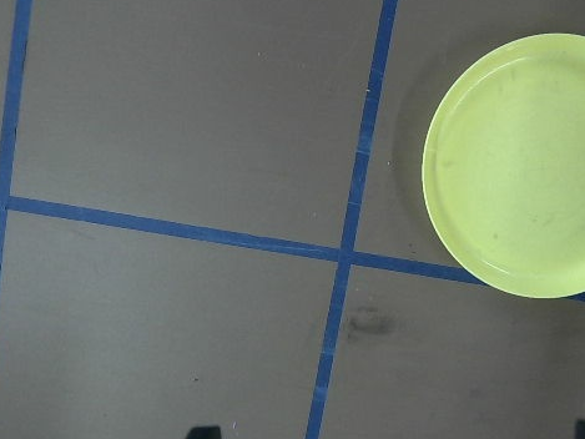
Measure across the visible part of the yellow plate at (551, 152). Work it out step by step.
Actual size ≈ 18.5 cm
Edges: (550, 34), (550, 296)
Apparent size = 296 - 34 = 262 px
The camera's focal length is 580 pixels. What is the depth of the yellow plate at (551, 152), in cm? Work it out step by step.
Distance from the camera = focal length * actual size / apparent size = 580 * 18.5 / 262 = 41.0 cm
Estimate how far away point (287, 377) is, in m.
0.431
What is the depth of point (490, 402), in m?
0.444
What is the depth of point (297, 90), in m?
0.403
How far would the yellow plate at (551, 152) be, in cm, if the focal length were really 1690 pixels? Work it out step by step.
Distance from the camera = focal length * actual size / apparent size = 1690 * 18.5 / 262 = 119.3 cm
